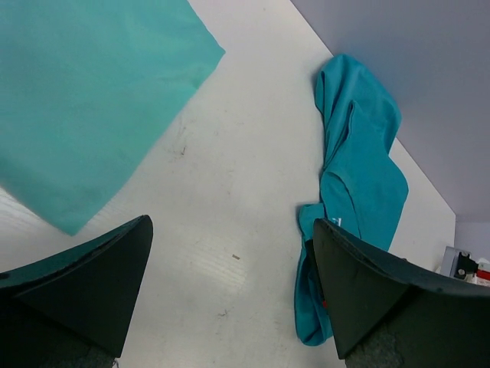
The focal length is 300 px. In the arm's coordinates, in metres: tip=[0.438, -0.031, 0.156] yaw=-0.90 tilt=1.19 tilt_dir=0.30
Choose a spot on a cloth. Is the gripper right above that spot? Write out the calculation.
Cloth: at (99, 74)
Spot straight below the gripper: (130, 227)
Offset right in the picture ≈ -0.044 m
Offset up in the picture ≈ 0.105 m
Picture right, in the arm's axes = (cos(yaw), sin(yaw)) = (cos(-0.90), sin(-0.90)) = (0.622, -0.783)
Picture up, in the arm's axes = (-sin(yaw), cos(yaw)) = (0.783, 0.622)
Move = offset right * picture right + offset up * picture up = -0.044 * (0.622, -0.783) + 0.105 * (0.783, 0.622) = (0.055, 0.100) m
New position = tip + move = (0.438, -0.031) + (0.055, 0.100) = (0.493, 0.069) m
Length of the move = sqrt(0.055^2 + 0.100^2) = 0.114 m
Lined up (within 0.02 m)? 0.114 >= 0.02, so no
